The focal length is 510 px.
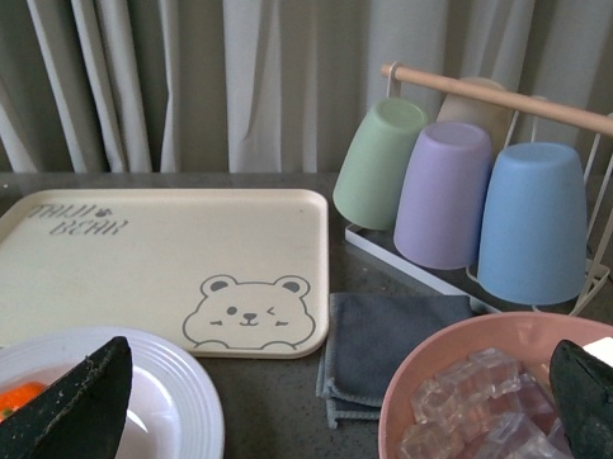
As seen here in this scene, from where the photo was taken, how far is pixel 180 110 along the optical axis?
65.3 cm

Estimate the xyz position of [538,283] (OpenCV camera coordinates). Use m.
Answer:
(0.165, 0.038, 0.360)

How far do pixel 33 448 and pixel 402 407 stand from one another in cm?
23.3

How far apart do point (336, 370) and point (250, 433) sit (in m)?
0.078

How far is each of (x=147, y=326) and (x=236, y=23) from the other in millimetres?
339

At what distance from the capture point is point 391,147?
412mm

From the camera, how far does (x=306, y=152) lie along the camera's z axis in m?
0.666

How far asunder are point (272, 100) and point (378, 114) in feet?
0.746

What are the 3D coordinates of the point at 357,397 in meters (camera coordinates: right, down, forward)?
(0.036, 0.120, 0.359)

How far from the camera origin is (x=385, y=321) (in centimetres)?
42.0

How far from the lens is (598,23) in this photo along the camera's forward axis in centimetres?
55.7

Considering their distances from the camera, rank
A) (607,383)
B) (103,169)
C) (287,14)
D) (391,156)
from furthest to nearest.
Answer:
(103,169), (287,14), (391,156), (607,383)

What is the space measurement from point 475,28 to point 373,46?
0.112m

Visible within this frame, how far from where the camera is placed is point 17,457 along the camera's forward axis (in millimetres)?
66

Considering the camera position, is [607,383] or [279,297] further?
[279,297]

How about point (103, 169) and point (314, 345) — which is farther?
point (103, 169)

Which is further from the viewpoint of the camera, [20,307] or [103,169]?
[103,169]

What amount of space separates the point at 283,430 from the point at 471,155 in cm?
23.8

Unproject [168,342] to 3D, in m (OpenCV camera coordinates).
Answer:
(-0.104, 0.085, 0.375)

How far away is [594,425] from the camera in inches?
3.39

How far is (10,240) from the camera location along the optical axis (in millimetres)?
561

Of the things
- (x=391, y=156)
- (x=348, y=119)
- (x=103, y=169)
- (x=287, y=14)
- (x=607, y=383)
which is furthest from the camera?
(x=103, y=169)

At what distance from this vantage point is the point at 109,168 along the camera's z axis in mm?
719
